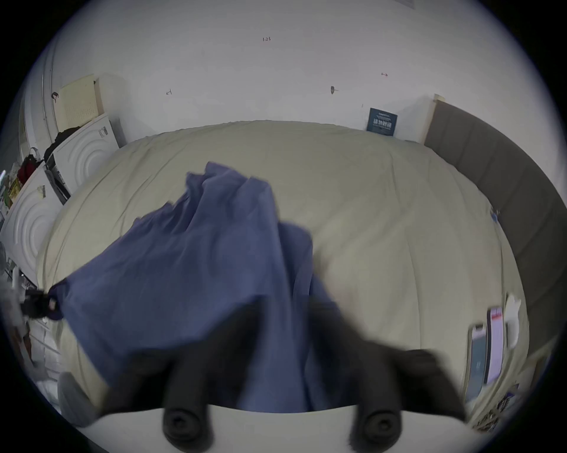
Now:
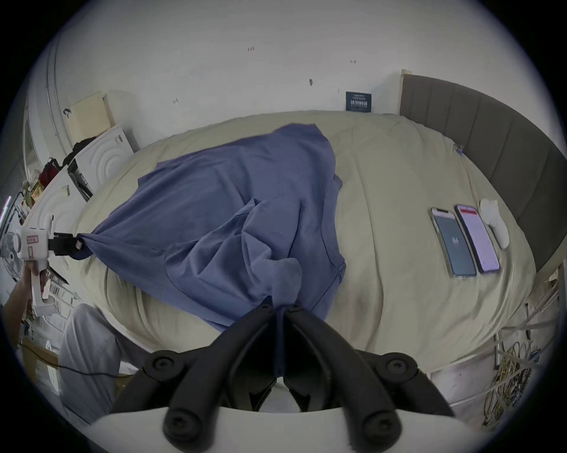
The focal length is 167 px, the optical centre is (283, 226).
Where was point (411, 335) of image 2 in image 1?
out of view
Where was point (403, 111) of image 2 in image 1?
[431, 141]
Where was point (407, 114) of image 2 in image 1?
[435, 148]
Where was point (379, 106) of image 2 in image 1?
[403, 129]
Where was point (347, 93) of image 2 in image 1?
[371, 110]
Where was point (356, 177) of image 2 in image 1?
[411, 287]
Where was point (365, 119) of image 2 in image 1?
[397, 152]
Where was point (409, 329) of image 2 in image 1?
out of view
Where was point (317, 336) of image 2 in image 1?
on the gripper
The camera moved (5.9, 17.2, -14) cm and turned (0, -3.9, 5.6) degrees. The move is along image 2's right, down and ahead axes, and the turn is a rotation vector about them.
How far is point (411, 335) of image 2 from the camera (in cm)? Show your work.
Match in image 1: out of view, so can't triangulate
Depth ≈ 12.8 cm
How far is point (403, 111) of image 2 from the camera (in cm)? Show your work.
Match in image 1: (431, 141)
Lens distortion: too large to triangulate
Depth ≈ 67.3 cm
